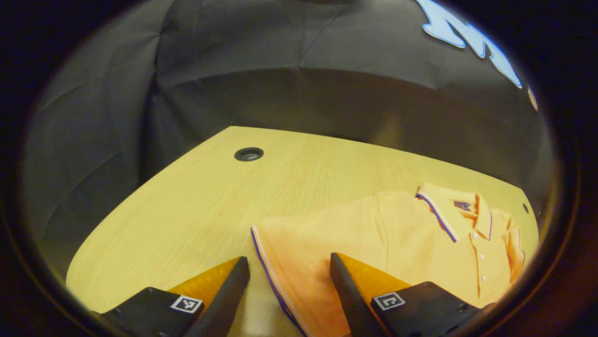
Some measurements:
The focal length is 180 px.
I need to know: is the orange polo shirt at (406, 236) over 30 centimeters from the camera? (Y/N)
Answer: N.
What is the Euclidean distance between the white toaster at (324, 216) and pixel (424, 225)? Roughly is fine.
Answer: No white toaster in view, so I can't say.
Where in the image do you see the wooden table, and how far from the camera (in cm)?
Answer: (194, 208), 20 centimeters
